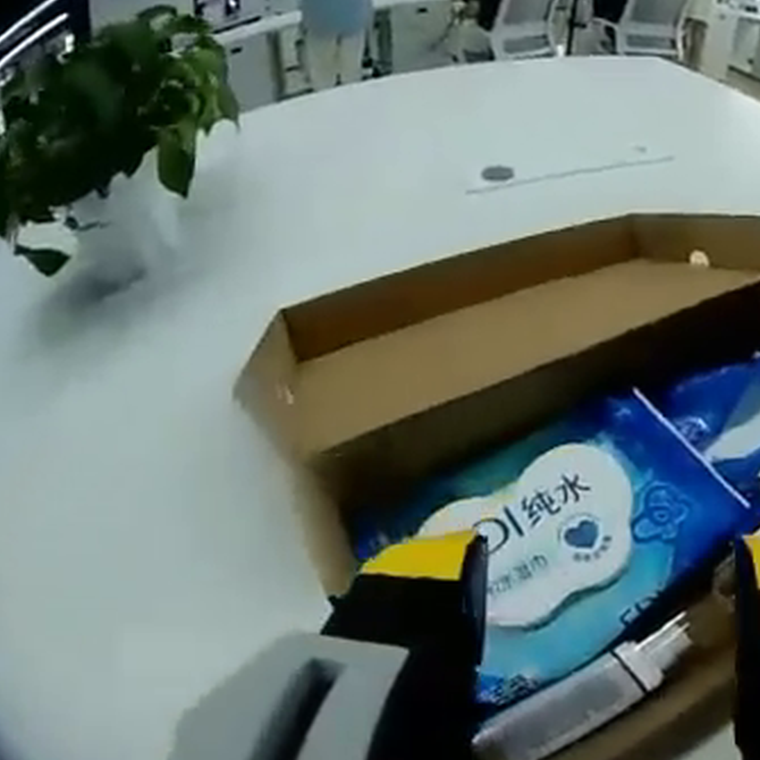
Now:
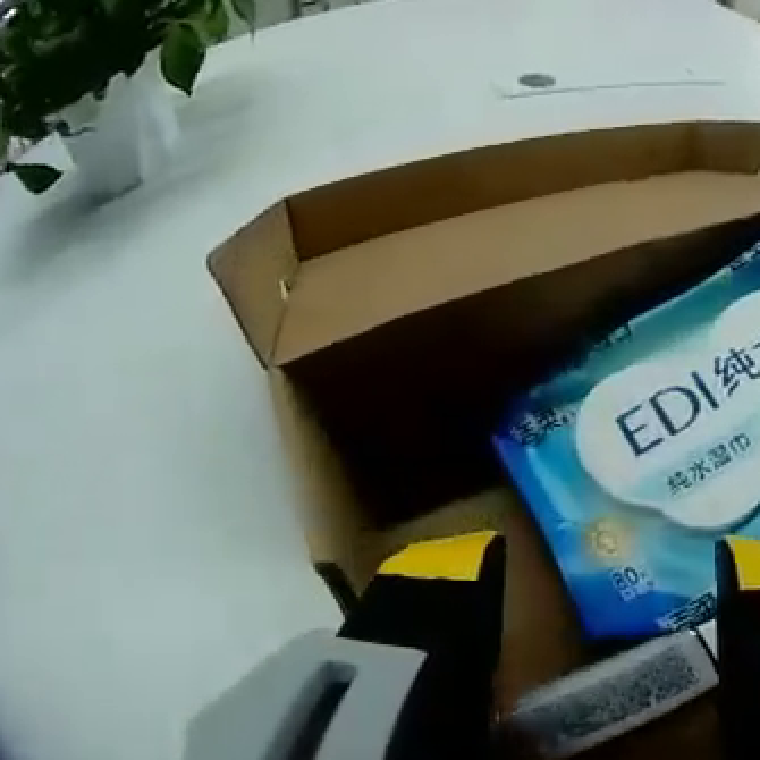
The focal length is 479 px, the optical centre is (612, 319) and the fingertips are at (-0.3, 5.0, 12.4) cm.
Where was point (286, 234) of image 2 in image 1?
[285, 342]
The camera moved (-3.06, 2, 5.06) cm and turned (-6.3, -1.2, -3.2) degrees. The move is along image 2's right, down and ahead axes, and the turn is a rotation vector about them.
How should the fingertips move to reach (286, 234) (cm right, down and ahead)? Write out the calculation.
Same point in image 1: (285, 342)
Lens distortion: too large to triangulate
Depth by eye: about 21.2 cm
Right of the camera: about -17.6 cm
Down from the camera: about -4.6 cm
From the fingertips = (right, down, depth) - fingertips = (-17.6, -4.6, 21.2) - (-0.3, 5.0, 12.4) = (-17.3, -9.6, 8.8) cm
Would closing now pinch that exact spot? no
